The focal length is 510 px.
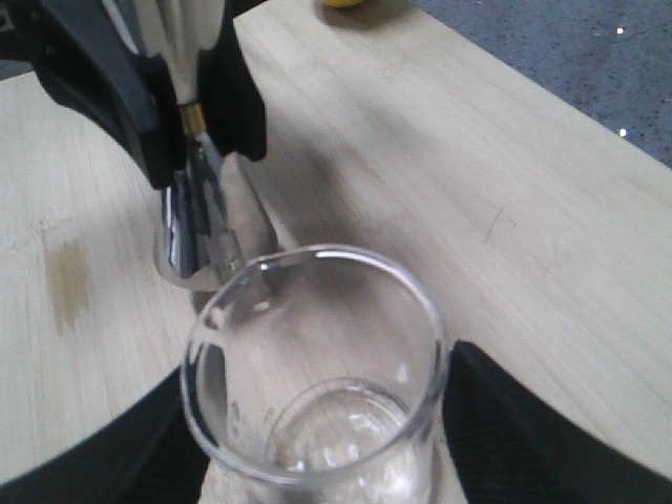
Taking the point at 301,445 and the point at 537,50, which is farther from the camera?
the point at 537,50

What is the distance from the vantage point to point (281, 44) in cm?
30.0

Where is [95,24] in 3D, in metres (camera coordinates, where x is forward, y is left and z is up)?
(0.126, 0.059, 0.052)

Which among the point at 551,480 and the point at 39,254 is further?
the point at 39,254

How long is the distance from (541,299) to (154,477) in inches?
5.17

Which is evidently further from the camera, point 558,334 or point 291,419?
point 558,334

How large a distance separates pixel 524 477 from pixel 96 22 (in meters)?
0.132

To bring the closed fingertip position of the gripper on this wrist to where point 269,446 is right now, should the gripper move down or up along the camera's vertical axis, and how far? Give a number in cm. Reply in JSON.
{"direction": "down", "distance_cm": 1.9}

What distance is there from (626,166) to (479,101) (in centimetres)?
7.2

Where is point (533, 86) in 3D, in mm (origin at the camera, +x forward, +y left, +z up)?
(246, -92, 74)

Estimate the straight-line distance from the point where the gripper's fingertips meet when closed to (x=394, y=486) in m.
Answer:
0.036

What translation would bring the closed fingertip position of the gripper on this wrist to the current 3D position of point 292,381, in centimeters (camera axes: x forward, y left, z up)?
(2.4, 1.4, -0.7)

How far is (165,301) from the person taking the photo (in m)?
0.183

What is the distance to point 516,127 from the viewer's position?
0.751 feet

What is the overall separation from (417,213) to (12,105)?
242 millimetres

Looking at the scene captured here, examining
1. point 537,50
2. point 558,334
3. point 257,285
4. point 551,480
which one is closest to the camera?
point 551,480

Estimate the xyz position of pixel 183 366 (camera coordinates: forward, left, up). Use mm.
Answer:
(99, 30, -24)

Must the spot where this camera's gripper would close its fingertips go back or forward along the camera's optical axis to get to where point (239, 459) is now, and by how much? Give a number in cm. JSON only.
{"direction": "back", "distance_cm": 2.4}

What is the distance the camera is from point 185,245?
157 millimetres

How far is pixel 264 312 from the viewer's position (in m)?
0.122

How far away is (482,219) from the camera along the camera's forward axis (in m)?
0.194

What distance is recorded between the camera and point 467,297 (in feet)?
0.561

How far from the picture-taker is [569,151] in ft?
0.701

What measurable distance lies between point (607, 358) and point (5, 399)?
0.605 ft

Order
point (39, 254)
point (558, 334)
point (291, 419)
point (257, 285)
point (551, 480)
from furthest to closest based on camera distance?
point (39, 254) → point (558, 334) → point (291, 419) → point (257, 285) → point (551, 480)

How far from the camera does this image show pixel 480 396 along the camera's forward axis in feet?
0.310

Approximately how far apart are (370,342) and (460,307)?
0.042 m
